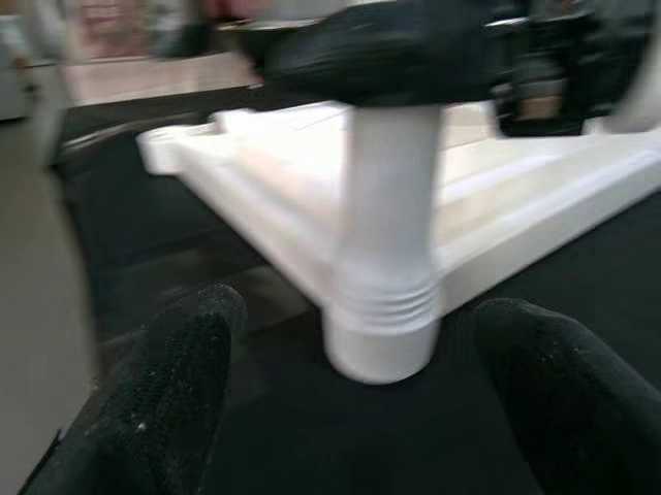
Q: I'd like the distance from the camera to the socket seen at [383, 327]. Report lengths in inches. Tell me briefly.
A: The socket seen at [383, 327] sits 6.5 in from the camera.
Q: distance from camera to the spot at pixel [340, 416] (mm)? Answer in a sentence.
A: The z-distance from the camera to the spot at pixel [340, 416] is 162 mm.
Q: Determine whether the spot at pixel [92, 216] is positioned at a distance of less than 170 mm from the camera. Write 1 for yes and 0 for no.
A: 0
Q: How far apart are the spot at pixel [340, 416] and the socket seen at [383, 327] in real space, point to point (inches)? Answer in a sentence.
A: Measured point to point, the spot at pixel [340, 416] and the socket seen at [383, 327] are 1.5 in apart.
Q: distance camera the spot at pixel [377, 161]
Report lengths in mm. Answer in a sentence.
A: The spot at pixel [377, 161] is at a depth of 132 mm.
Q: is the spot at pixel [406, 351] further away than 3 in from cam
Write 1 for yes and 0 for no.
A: 1
